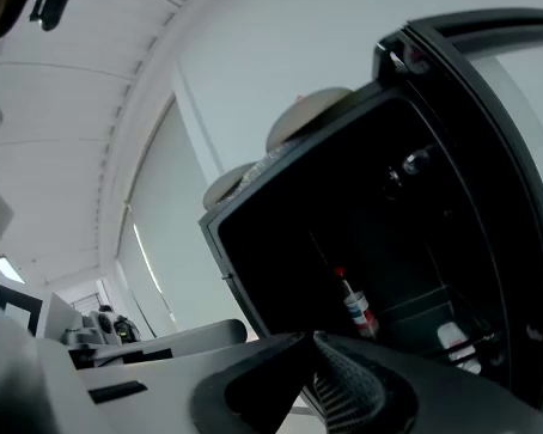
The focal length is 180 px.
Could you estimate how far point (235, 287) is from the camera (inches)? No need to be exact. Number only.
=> 11
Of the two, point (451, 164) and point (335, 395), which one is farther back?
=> point (451, 164)
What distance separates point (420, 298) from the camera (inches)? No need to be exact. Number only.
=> 14
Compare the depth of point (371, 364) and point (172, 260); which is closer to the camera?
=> point (371, 364)
